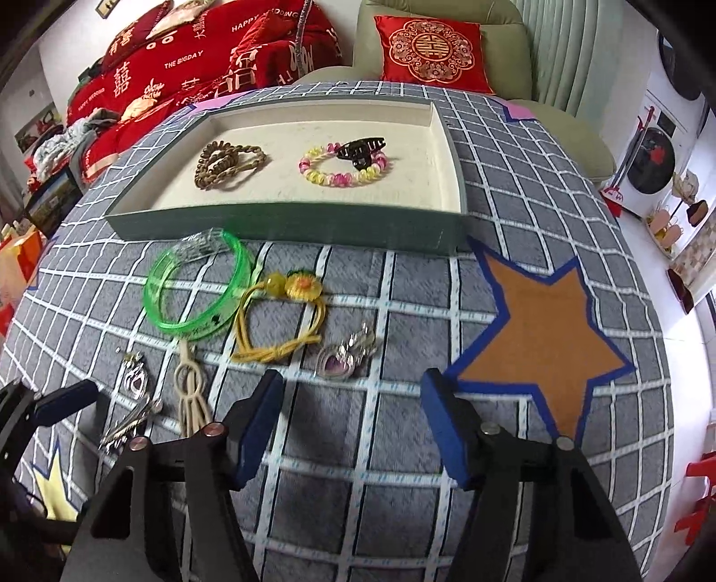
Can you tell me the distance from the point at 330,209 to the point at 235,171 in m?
0.131

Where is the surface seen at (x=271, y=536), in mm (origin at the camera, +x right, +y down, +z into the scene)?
(-36, 104, 87)

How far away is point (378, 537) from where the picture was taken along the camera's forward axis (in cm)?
8.7

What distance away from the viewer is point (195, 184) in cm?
20.4

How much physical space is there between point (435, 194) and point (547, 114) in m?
0.859

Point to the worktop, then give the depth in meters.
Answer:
(313, 515), 0.094 meters

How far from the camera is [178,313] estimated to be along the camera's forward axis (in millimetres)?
148

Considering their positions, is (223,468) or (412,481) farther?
(412,481)

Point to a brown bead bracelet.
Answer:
(226, 164)

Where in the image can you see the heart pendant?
(338, 363)

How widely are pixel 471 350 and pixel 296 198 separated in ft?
0.510

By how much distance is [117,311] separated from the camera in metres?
0.152

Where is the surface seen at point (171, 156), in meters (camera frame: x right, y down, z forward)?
(-0.203, -0.169, 0.228)

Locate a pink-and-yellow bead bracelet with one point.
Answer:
[343,173]

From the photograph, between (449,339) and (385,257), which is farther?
(385,257)

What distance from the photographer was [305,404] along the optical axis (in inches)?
4.75

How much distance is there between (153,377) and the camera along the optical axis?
0.127 metres

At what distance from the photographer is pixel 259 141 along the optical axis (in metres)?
0.251

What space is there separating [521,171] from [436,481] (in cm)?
28.6

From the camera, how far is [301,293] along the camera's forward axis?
14.0 centimetres

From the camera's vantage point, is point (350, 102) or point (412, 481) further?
point (350, 102)
